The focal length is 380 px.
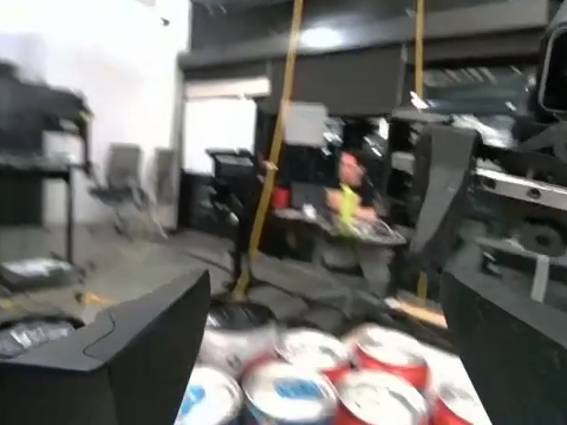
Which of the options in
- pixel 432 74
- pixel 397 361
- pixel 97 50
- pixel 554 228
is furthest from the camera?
pixel 97 50

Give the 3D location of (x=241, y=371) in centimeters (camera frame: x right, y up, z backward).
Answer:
(-2.6, -9.7, -23.2)

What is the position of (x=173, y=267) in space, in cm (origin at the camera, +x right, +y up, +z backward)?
(-97.6, -48.6, -338.7)

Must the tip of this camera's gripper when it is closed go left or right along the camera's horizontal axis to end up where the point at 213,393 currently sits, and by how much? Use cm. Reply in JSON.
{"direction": "left", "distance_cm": 4.9}

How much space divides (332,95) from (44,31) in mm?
2662

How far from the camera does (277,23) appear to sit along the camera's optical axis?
3.669m

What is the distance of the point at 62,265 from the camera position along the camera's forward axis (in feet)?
9.560

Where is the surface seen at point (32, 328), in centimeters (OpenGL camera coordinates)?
(-13.9, -6.4, -21.0)

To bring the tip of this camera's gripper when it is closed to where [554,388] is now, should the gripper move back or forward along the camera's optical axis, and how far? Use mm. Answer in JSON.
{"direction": "back", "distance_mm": 44}

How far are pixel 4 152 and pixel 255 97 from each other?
2.108m

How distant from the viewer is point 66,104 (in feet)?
8.132

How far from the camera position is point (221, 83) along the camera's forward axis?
4.053m

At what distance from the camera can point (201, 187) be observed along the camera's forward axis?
410.4cm

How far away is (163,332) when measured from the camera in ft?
0.249

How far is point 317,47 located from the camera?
11.485 feet

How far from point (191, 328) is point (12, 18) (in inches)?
169.24

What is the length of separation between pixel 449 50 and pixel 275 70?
1.550 metres

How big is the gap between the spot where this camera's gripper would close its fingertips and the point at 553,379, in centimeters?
5.7

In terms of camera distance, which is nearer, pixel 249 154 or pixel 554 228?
pixel 554 228

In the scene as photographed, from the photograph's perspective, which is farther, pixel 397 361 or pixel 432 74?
pixel 432 74

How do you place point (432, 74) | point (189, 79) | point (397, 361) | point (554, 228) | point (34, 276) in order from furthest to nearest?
point (189, 79), point (432, 74), point (34, 276), point (397, 361), point (554, 228)

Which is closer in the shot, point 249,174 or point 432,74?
point 249,174

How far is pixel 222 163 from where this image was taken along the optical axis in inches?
99.40

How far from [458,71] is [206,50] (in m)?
2.548

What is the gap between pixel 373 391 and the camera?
0.239 metres

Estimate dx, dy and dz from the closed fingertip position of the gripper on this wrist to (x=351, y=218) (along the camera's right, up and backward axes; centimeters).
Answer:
(41.5, -2.1, -229.2)

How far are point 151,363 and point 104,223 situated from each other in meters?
4.280
